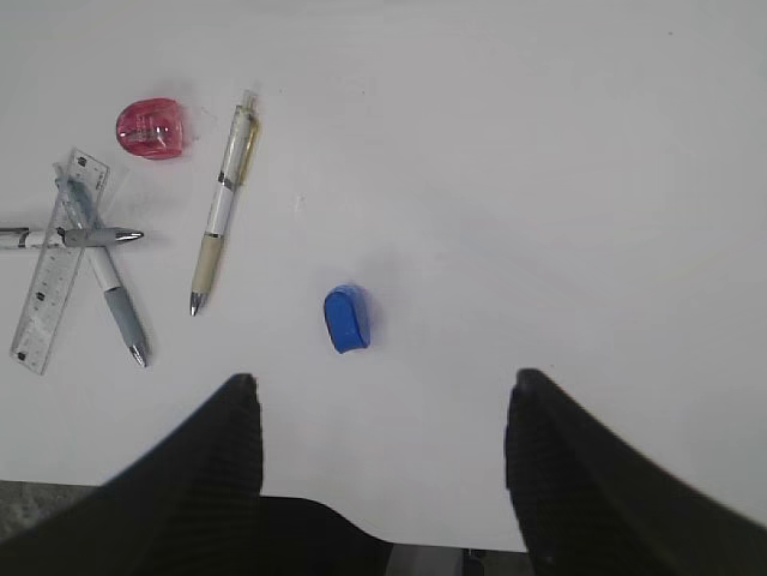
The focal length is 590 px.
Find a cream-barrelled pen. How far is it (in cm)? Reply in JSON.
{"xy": [243, 131], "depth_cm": 37.6}
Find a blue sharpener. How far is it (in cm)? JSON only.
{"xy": [344, 311], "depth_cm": 33.9}
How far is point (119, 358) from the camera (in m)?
0.400
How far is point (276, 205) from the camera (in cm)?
38.2
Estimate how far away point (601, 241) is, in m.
0.349
